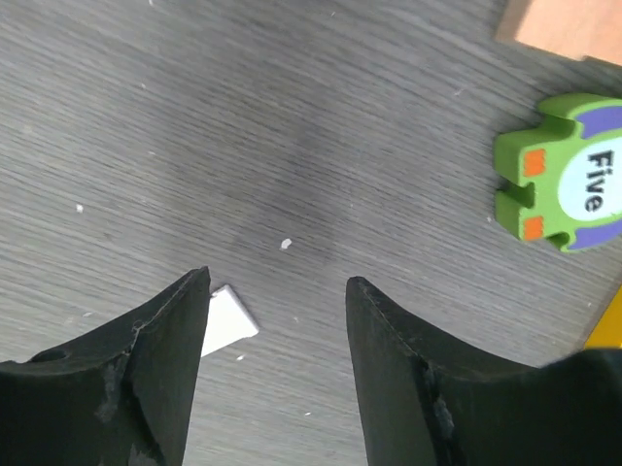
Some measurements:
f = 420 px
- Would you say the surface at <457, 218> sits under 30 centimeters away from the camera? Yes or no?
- Yes.
